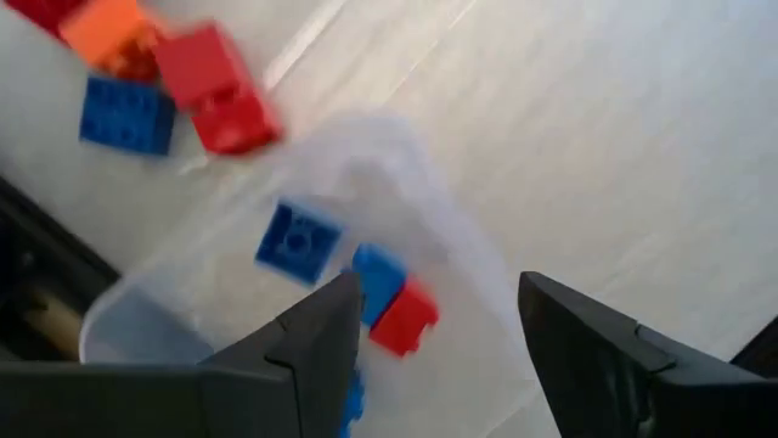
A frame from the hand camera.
With a dark bar growing down from the image's top, would the red block seen at <411, 312> stay uncovered longer than the orange block seen at <112, 32>?
Yes.
If objects are stored in an array ordered by image column, with index 0 at the left, which gets index 0: the small blue block seen at <128, 114> or the blue brick seen at <379, 268>?
The small blue block.
From the camera's perspective, is 'to the left of the red block seen at <411, 312>' a wrong description of where the small blue block seen at <128, 114> is?
No.
After img = np.fliplr(img), which side of the orange block seen at <112, 32> is the blue brick seen at <379, 268> on, left or right?
Left.
